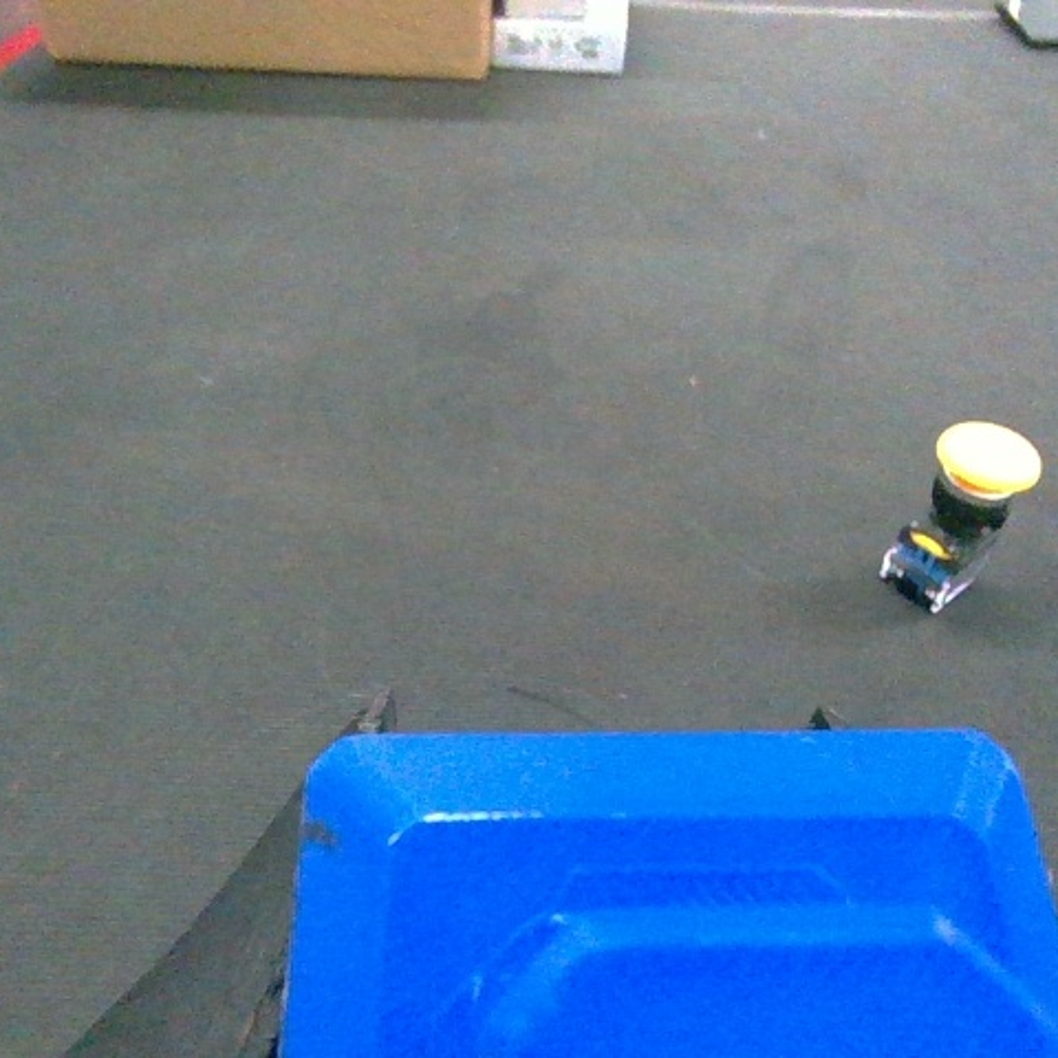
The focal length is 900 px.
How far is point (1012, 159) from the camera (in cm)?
81.4
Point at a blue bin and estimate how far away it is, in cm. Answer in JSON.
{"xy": [675, 902], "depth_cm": 6.1}
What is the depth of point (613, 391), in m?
0.521
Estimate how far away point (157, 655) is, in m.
0.373
